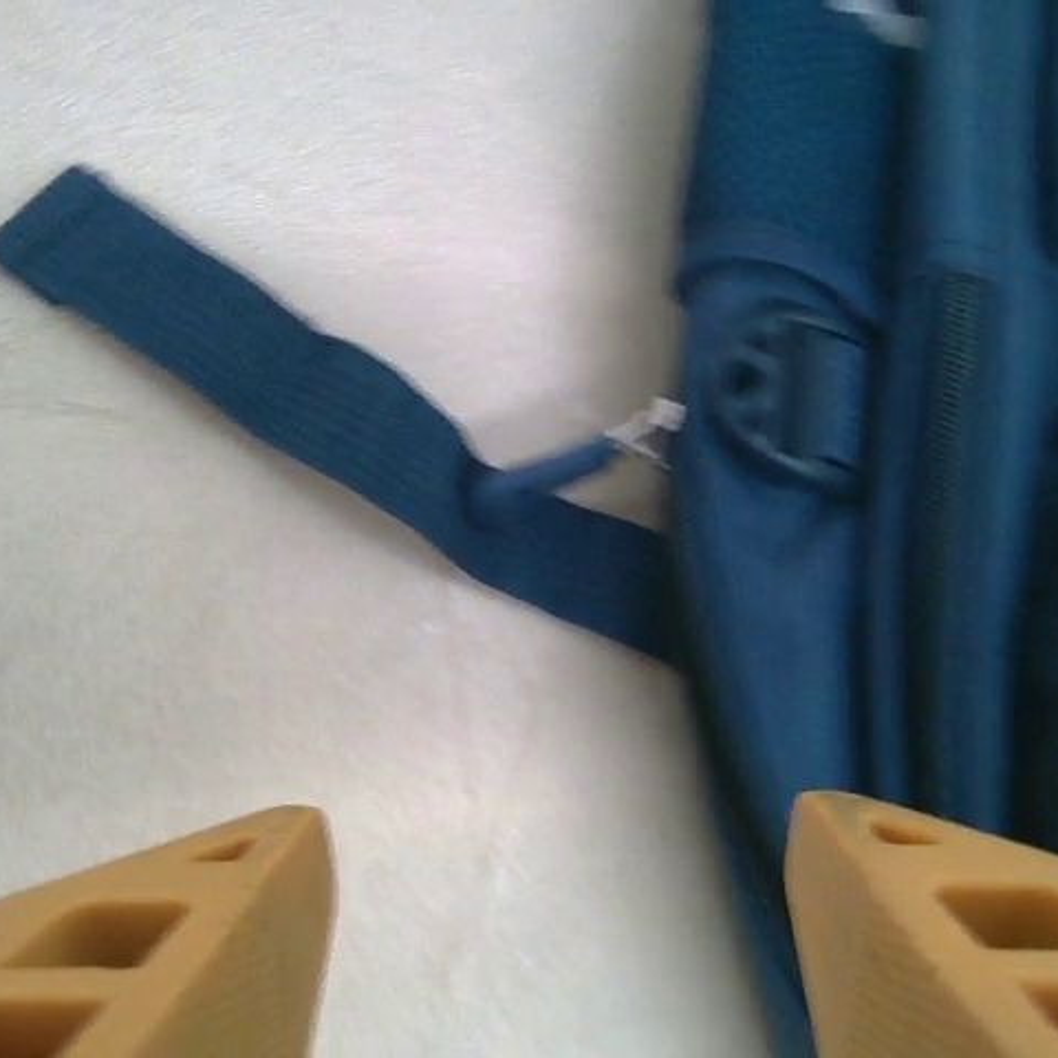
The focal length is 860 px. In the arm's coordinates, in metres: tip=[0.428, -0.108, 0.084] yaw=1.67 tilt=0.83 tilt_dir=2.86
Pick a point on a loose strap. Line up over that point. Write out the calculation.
Loose strap: at (292, 408)
Where the gripper would land: (410, 818)
Gap right in the picture ≈ -0.028 m
Gap up in the picture ≈ 0.072 m
Picture right, in the arm's axes = (cos(yaw), sin(yaw)) = (cos(1.67), sin(1.67)) = (-0.099, 0.995)
Picture up, in the arm's axes = (-sin(yaw), cos(yaw)) = (-0.995, -0.099)
Move = gap right × picture right + gap up × picture up = -0.028 × (-0.099, 0.995) + 0.072 × (-0.995, -0.099) = (-0.069, -0.035) m
New position = tip + move = (0.428, -0.108) + (-0.069, -0.035) = (0.359, -0.143) m
Length of the move = √((-0.069)² + (-0.035)²) = 0.077 m
Already lined up (within 0.02 m)? 0.077 ≥ 0.02, so no
